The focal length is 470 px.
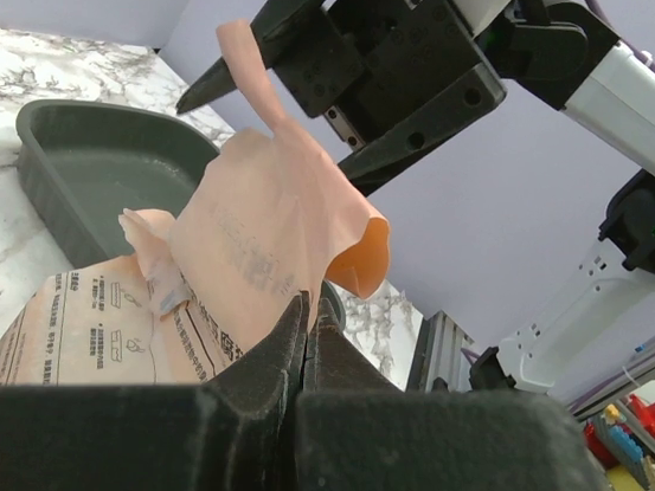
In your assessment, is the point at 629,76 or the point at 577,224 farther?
the point at 577,224

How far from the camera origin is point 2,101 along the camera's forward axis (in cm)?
49.7

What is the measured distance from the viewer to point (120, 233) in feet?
1.563

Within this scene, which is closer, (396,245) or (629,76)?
(629,76)

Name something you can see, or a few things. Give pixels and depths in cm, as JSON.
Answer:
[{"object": "box", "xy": [103, 168], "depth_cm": 52.8}]

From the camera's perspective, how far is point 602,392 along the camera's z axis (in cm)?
81.2

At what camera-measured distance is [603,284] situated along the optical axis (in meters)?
0.461

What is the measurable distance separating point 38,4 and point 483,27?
64.0 cm

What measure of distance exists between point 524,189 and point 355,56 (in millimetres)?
630

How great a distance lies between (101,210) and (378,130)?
0.341 meters

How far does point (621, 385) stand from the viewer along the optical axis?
795mm

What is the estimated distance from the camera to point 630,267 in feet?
1.431

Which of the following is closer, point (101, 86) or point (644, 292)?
point (644, 292)

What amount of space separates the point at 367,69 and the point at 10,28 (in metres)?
0.587

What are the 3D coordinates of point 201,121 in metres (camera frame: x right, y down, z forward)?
(-0.213, -0.211, 0.790)

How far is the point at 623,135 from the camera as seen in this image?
1.133 ft

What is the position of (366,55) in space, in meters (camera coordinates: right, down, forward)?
(0.021, -0.101, 0.247)

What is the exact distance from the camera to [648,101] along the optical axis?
12.94 inches
